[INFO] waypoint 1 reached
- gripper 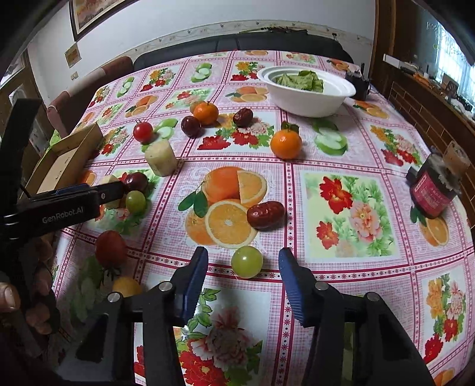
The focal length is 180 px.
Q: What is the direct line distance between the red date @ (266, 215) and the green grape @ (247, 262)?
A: 4.1cm
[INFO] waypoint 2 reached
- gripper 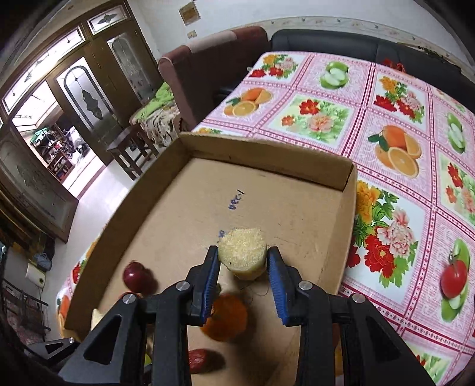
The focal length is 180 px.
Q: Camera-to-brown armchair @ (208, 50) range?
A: 85.7cm
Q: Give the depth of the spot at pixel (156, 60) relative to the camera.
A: 207.7cm
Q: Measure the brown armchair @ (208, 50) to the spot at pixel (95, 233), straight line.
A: 195.6cm
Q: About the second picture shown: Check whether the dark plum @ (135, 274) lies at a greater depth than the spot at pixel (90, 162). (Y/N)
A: N
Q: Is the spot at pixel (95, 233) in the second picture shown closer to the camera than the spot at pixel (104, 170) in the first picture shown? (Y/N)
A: N
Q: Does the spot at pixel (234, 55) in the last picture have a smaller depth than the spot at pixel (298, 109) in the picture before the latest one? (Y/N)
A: N
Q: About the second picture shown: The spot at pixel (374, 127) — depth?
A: 18.0cm
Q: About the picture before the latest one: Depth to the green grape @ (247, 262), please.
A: 11.4cm
